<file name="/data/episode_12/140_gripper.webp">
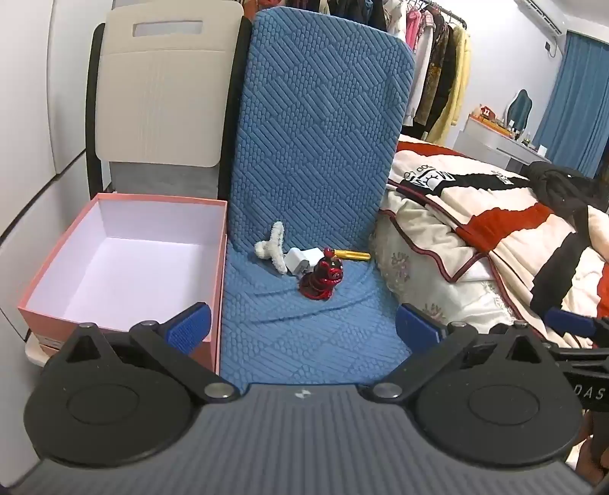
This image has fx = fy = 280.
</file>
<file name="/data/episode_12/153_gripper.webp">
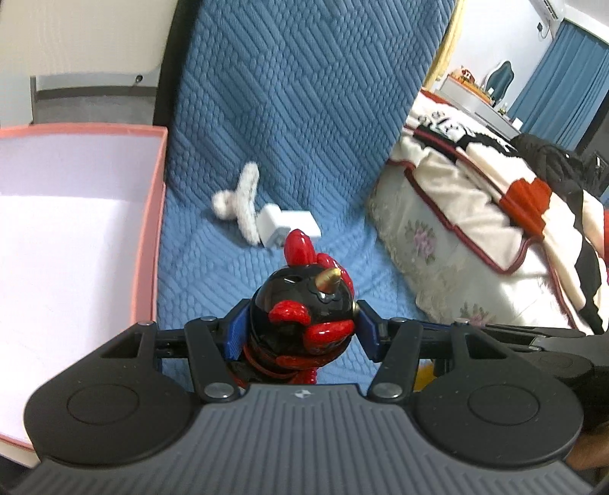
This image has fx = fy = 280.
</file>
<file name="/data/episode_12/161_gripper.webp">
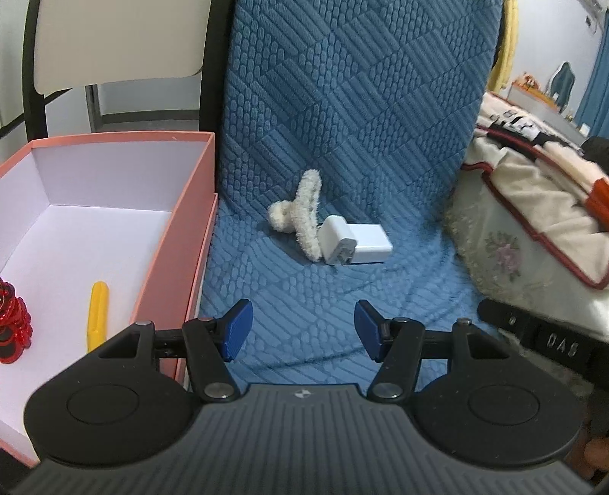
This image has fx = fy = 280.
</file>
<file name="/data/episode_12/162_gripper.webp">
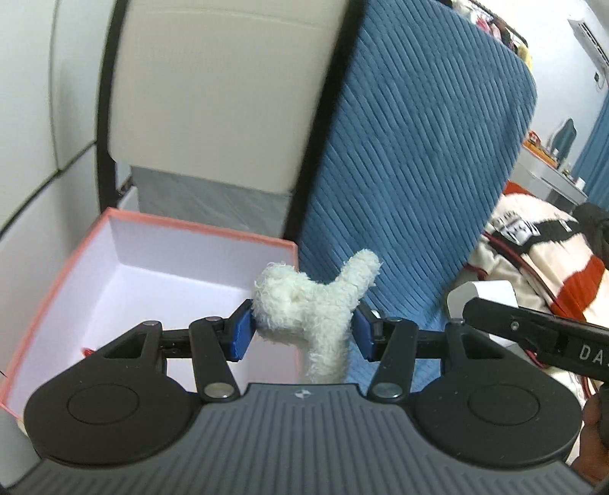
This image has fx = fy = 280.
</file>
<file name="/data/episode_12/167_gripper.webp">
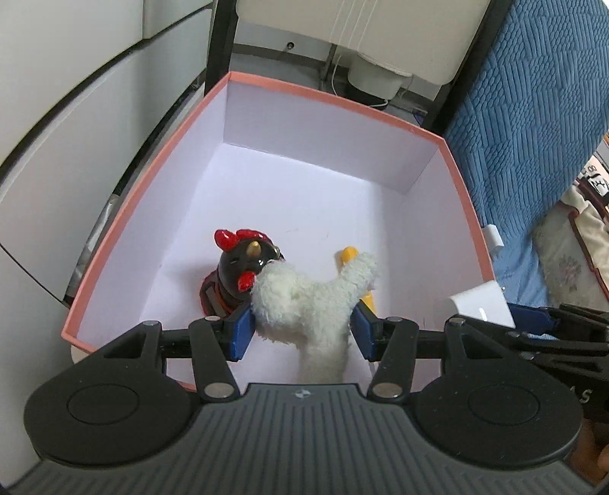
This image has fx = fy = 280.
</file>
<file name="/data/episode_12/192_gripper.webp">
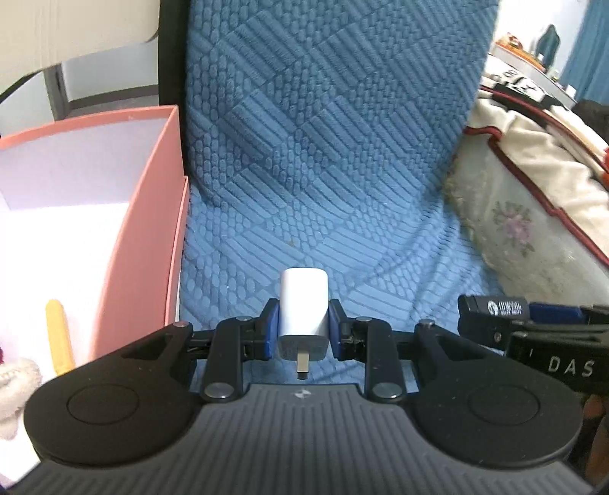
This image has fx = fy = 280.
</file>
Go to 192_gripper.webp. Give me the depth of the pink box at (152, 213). 17.8 cm
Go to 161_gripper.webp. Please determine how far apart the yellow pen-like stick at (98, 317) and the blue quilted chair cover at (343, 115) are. 35.3 cm
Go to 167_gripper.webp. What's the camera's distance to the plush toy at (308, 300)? 13.5 cm
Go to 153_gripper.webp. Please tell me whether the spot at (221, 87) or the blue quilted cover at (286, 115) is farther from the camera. the blue quilted cover at (286, 115)
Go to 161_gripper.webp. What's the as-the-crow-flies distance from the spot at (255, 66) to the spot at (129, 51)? 16.1 cm
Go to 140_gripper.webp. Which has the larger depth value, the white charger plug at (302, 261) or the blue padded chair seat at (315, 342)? the white charger plug
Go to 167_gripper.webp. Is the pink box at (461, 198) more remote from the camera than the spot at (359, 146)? no
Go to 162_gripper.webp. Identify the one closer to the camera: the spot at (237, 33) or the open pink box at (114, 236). the spot at (237, 33)
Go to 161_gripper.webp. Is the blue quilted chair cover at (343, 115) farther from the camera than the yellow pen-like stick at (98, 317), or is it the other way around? the blue quilted chair cover
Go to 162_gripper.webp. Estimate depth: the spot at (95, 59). 38.7 cm
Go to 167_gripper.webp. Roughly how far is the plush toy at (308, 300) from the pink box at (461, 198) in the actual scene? 26.0 cm
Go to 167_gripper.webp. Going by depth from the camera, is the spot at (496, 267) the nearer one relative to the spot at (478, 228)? no
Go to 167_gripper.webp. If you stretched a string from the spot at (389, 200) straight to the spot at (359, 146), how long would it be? 9.6 cm
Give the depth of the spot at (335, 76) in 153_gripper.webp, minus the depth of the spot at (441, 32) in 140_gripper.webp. -96.5 cm
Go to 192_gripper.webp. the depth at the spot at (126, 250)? 13.0 cm
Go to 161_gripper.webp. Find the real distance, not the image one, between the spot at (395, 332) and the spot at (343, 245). 22.4 cm
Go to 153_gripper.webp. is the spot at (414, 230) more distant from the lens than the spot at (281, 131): yes
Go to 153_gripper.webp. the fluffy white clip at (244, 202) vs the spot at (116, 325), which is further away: the fluffy white clip at (244, 202)
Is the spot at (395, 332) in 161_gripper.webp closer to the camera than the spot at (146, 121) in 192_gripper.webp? yes
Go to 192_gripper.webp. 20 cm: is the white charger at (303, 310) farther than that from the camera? no
